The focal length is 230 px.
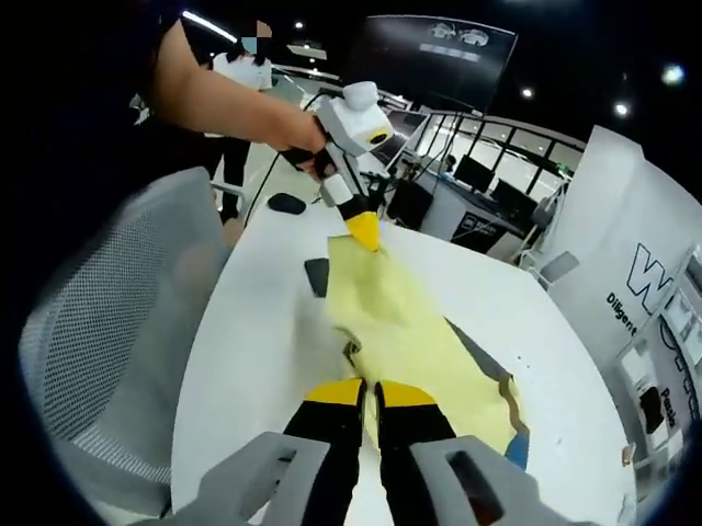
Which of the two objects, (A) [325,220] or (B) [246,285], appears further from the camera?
(A) [325,220]

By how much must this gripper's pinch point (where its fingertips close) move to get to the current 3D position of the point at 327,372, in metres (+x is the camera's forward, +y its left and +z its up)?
(0.135, 0.058, -0.064)

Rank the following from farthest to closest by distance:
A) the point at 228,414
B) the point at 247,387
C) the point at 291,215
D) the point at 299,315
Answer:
the point at 291,215 → the point at 299,315 → the point at 247,387 → the point at 228,414

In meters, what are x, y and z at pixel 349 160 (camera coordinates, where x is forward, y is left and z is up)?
(0.264, 0.020, 0.142)

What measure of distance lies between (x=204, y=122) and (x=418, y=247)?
589 mm

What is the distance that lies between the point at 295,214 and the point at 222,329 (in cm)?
36.8

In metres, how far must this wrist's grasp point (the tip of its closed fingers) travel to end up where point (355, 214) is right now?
0.169

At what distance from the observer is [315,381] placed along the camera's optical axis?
245 millimetres

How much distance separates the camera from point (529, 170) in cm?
281.7

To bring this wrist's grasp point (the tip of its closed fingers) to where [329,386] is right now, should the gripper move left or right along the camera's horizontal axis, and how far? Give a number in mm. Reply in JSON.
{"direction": "left", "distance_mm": 28}

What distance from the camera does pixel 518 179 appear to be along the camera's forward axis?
9.973 ft

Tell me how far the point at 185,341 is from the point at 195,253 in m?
0.124

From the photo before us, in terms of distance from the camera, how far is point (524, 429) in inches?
9.55

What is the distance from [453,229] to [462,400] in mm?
2074

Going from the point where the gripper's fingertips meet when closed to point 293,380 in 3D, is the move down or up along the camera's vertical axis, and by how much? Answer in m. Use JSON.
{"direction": "down", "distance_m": 0.067}

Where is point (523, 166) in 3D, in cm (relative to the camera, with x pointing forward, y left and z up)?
(291.4, -267.0, 183.1)

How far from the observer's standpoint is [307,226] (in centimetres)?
51.8

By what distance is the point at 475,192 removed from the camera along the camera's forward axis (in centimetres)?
276.0

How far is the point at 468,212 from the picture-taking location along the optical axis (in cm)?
199.7

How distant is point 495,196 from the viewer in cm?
309.6

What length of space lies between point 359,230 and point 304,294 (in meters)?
0.155

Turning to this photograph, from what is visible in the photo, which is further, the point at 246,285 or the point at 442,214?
the point at 442,214

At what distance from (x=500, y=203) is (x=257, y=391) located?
12.108 ft

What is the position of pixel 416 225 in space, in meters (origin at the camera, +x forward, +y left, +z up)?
(2.633, -0.598, 0.578)

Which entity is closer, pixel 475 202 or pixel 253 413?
pixel 253 413

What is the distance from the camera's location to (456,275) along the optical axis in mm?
595

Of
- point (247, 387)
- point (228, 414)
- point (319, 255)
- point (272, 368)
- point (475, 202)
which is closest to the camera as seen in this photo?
point (228, 414)
